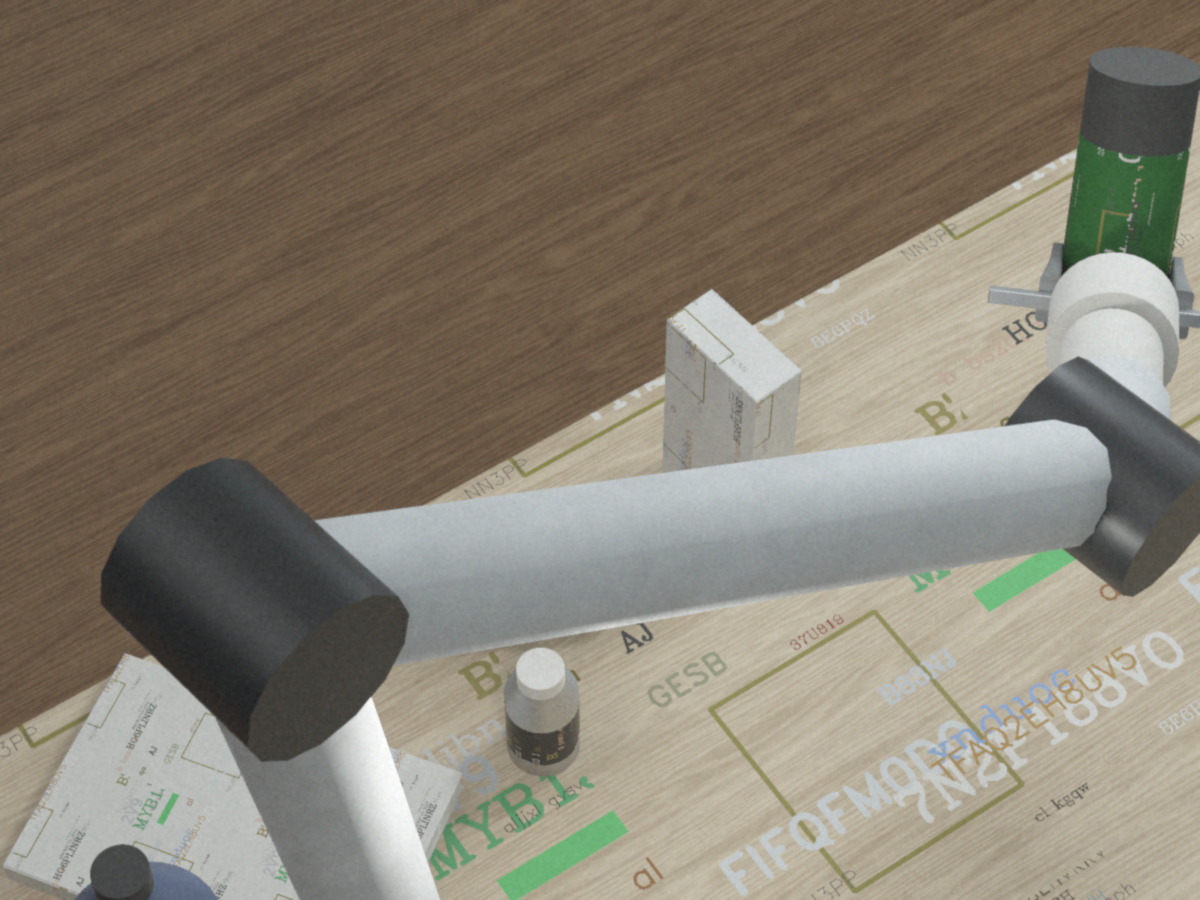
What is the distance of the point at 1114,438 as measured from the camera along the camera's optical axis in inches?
48.38

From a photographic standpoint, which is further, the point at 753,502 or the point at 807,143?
the point at 807,143

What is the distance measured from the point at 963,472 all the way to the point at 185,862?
69.0 centimetres

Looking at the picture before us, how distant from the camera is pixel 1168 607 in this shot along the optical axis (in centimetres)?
179.2

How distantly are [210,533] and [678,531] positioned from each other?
204 mm

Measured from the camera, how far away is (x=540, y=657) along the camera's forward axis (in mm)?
1659

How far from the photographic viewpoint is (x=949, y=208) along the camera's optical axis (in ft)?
10.079

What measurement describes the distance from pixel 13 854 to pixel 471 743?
0.297 metres

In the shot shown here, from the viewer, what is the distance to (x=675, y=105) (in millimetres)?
3164

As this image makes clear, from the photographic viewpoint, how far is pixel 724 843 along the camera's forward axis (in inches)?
66.62

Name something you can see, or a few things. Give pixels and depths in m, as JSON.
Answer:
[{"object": "bottle", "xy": [542, 714], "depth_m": 1.661}]

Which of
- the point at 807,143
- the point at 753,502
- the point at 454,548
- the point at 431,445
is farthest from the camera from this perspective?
the point at 807,143

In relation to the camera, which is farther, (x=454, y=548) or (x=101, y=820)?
(x=101, y=820)

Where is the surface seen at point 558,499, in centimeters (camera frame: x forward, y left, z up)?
(106.6, 1.7, -2.0)

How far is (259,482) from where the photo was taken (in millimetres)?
1006

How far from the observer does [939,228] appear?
1981 mm

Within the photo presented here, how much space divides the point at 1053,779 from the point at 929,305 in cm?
39.0

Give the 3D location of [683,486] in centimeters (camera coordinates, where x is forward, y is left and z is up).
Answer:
(109.8, -3.4, -1.5)
